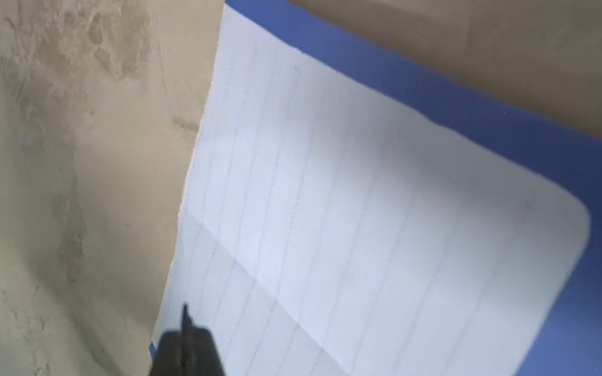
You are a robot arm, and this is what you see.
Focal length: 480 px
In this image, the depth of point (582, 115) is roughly 0.101 m.
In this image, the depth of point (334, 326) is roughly 0.154 m.
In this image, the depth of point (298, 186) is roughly 0.147 m.
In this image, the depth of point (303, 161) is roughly 0.144 m.
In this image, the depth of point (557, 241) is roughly 0.110 m.
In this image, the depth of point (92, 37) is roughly 0.201 m.
